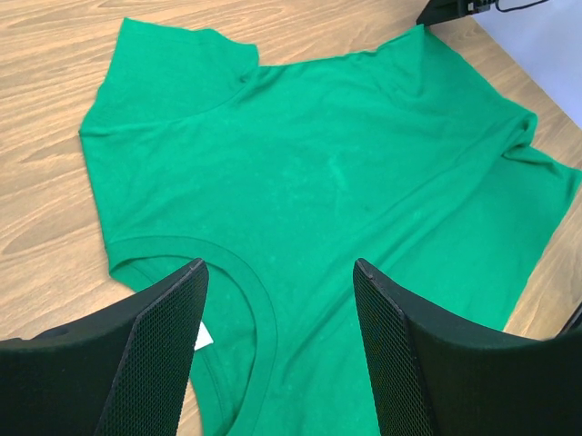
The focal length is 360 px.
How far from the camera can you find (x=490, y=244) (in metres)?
0.440

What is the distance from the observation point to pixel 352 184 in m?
0.419

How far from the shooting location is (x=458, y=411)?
0.197 feet

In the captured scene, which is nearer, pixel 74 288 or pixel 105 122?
pixel 74 288

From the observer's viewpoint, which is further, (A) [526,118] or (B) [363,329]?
(A) [526,118]

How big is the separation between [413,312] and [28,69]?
452mm

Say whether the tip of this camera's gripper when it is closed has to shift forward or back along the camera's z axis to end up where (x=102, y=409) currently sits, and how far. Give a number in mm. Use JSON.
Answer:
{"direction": "back", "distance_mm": 80}

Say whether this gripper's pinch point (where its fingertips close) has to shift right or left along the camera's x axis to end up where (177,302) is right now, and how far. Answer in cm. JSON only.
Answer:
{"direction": "left", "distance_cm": 3.0}

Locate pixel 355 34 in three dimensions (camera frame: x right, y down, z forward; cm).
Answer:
(9.4, -28.5, 53.7)

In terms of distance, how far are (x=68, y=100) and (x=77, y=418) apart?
0.393m

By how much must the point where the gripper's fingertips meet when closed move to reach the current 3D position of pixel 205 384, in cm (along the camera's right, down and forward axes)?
(-6.8, 11.7, 14.7)

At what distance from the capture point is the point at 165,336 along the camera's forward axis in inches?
4.00

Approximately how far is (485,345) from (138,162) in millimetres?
362

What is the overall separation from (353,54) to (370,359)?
0.491 m

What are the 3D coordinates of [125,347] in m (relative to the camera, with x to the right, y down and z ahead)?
(-0.037, 0.028, 0.078)

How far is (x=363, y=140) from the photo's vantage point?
0.452 metres

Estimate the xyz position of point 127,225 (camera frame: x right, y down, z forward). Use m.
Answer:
(-0.154, 0.003, 0.329)

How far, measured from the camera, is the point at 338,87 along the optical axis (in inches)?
18.73

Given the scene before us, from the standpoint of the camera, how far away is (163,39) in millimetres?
430

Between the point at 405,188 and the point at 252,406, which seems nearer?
the point at 252,406

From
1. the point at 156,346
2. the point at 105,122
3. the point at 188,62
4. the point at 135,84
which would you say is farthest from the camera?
the point at 188,62

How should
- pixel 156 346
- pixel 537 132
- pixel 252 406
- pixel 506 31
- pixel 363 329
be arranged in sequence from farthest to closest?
pixel 506 31 → pixel 537 132 → pixel 252 406 → pixel 363 329 → pixel 156 346

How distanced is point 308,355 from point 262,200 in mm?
162

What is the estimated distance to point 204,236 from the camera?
345mm

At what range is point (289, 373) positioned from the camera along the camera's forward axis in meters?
0.317

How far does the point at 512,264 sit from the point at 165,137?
1.430 ft

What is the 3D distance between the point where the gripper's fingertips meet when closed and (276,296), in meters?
0.198
